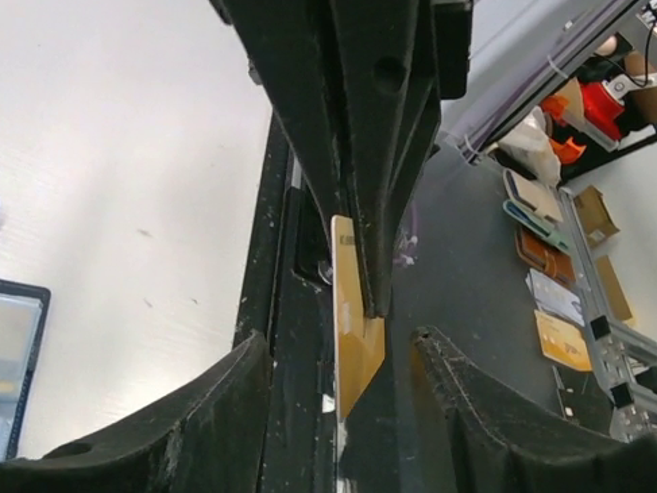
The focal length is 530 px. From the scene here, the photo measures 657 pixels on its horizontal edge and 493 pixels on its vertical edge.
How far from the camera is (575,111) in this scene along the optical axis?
992 mm

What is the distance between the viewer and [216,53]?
0.613 meters

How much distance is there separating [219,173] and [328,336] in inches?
7.28

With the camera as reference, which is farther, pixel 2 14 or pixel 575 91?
pixel 575 91

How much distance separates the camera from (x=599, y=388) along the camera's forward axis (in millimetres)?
672

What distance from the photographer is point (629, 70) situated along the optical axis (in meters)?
1.272

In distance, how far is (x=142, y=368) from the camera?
14.27 inches

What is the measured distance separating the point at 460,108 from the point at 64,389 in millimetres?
629

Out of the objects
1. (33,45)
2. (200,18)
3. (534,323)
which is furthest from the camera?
(534,323)

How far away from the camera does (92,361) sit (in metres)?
0.347

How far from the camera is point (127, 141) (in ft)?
1.536

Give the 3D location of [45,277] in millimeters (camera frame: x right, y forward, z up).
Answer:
(-188, 361, -21)

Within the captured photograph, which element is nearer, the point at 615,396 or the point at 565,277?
the point at 615,396

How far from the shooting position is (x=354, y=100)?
136 millimetres

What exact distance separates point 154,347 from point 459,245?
1.401 feet

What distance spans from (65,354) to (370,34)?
0.991 feet

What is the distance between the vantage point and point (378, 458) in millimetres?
425

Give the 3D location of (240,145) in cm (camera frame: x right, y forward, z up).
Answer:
(-8.8, 54.9, 10.2)

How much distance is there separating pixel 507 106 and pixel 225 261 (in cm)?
51.9

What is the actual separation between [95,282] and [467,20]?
12.50 inches

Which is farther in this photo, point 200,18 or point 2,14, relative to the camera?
point 200,18

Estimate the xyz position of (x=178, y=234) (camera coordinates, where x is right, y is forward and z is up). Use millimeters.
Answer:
(-122, 442, 9)

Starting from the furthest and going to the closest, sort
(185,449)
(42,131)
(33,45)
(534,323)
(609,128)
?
(609,128) → (534,323) → (33,45) → (42,131) → (185,449)
